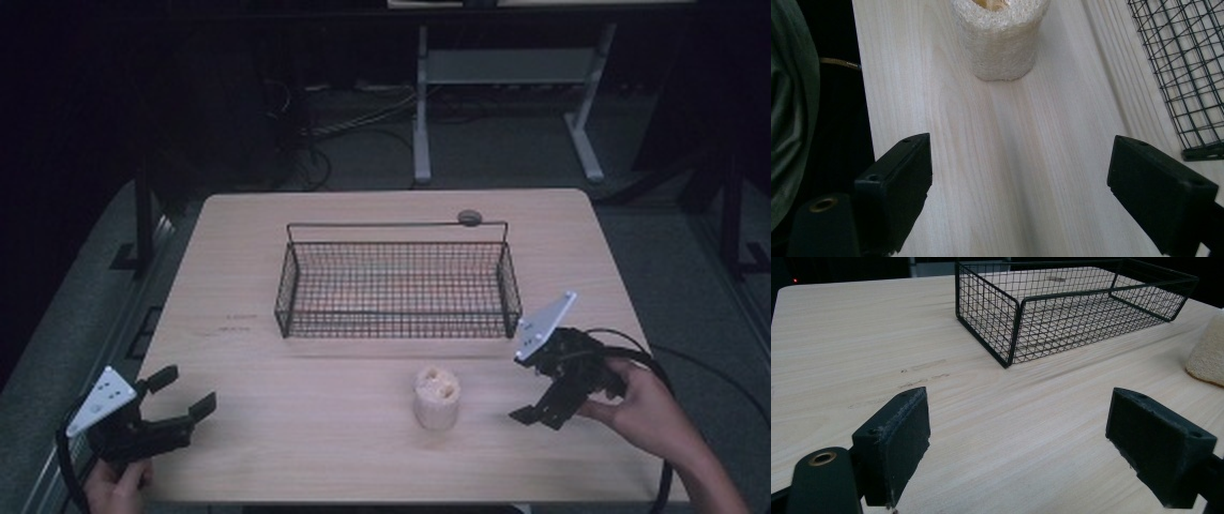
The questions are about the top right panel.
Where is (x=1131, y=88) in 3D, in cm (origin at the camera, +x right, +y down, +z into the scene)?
(11.2, -3.3, 19.3)

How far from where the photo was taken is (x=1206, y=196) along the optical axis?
0.062 meters

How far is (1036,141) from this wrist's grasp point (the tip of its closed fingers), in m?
0.080

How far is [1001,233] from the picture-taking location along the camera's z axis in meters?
0.178

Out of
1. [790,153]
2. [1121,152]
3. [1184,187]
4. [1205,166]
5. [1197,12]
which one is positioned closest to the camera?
[1184,187]

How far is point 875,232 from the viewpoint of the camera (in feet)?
0.214

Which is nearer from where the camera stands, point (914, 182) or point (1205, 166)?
point (914, 182)

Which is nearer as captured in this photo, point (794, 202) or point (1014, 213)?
point (1014, 213)

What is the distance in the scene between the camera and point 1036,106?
0.635 ft

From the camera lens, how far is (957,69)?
202 mm

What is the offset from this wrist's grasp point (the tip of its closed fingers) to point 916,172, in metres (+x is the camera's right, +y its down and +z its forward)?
(-0.038, 0.009, -0.029)

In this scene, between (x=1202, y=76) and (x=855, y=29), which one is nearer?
(x=1202, y=76)

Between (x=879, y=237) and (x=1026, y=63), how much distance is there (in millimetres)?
153

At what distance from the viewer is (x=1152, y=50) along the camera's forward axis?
0.197m

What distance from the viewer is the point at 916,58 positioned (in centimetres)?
20.5

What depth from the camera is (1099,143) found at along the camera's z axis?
0.186 metres

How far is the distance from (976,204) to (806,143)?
0.760 ft

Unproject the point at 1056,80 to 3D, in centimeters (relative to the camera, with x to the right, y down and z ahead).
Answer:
(5.1, -4.1, 19.7)

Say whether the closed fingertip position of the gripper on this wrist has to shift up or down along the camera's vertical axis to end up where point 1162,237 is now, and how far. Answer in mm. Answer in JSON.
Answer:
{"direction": "down", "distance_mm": 27}

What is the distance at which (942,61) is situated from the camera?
20.4cm

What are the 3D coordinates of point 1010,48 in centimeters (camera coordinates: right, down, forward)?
(0.8, -5.1, 15.0)

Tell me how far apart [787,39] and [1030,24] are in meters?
0.321

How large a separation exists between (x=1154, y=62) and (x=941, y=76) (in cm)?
18.2

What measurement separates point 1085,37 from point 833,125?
30.6cm

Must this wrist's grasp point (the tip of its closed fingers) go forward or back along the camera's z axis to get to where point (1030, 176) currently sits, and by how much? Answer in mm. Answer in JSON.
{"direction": "forward", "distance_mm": 72}

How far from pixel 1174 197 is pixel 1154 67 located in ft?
0.552

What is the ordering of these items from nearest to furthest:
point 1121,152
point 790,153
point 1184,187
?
1. point 1184,187
2. point 1121,152
3. point 790,153
